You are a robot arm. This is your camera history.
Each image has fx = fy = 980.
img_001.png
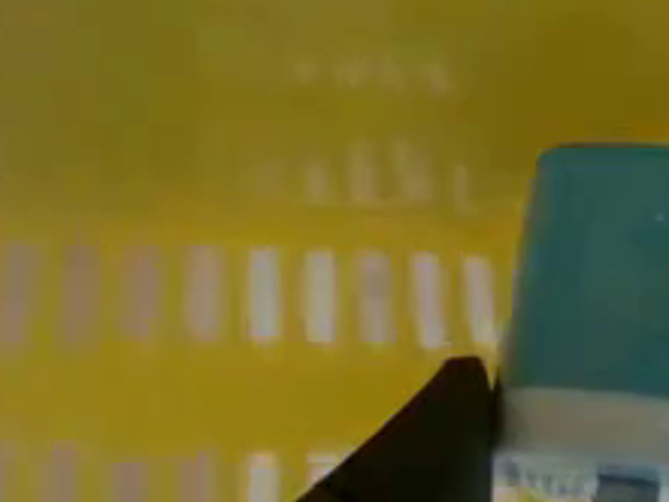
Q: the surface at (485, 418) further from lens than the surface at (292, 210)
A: no
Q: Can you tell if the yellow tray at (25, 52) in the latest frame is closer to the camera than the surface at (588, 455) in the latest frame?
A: no
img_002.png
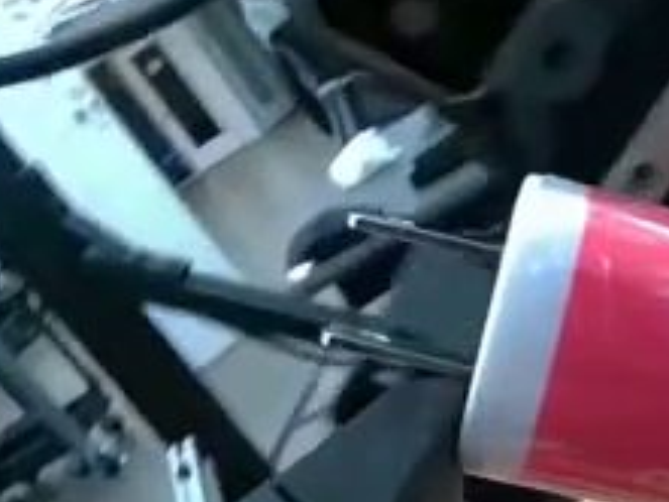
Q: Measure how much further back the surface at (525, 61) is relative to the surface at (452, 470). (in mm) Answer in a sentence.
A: Compared with the surface at (452, 470), the surface at (525, 61) is farther from the lens by 101 mm.
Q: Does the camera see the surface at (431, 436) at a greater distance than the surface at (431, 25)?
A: no
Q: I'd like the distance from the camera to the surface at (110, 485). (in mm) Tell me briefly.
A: The depth of the surface at (110, 485) is 4065 mm.
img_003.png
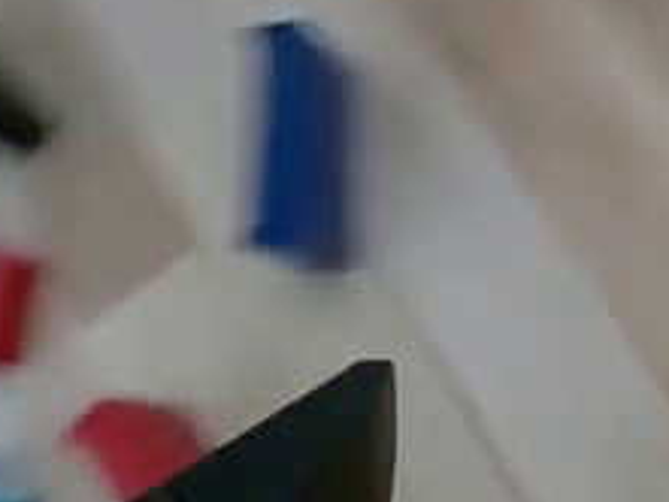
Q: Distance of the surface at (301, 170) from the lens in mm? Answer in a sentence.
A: Measured from the camera, the surface at (301, 170) is 260 mm away.
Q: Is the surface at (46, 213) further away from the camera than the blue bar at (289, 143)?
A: yes
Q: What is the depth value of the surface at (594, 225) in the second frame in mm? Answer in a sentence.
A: Along the camera's viewing axis, the surface at (594, 225) in the second frame is 88 mm out.
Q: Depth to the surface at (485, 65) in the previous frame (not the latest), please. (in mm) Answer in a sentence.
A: The z-distance from the camera to the surface at (485, 65) in the previous frame (not the latest) is 196 mm.
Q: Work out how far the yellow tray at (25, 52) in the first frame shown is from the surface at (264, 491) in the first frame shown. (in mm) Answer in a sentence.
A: The real-world distance between the yellow tray at (25, 52) in the first frame shown and the surface at (264, 491) in the first frame shown is approximately 56 mm.
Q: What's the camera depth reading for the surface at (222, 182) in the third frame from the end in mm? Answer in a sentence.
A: Measured from the camera, the surface at (222, 182) in the third frame from the end is 133 mm away.
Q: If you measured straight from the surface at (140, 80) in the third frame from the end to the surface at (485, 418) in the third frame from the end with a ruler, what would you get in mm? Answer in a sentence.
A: A string stretched from the surface at (140, 80) in the third frame from the end to the surface at (485, 418) in the third frame from the end would measure 57 mm.
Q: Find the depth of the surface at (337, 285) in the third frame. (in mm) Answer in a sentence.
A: The scene depth at the surface at (337, 285) in the third frame is 283 mm.
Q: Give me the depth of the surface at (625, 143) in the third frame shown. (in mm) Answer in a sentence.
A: The surface at (625, 143) in the third frame shown appears at a camera distance of 256 mm.
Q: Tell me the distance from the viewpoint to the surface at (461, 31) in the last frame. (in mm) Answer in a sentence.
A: The surface at (461, 31) in the last frame is at a depth of 285 mm.
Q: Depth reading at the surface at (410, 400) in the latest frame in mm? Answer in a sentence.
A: The scene depth at the surface at (410, 400) in the latest frame is 266 mm.
